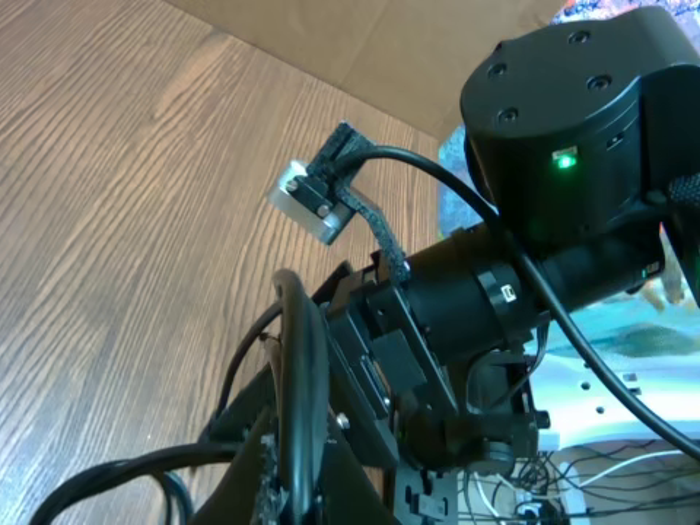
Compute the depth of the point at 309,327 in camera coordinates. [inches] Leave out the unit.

3.6

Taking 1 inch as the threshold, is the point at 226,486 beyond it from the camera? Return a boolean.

true

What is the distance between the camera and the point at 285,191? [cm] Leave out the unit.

21.7

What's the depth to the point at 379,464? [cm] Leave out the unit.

19.0

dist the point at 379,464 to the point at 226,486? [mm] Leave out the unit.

141

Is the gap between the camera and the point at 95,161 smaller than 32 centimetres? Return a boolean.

false

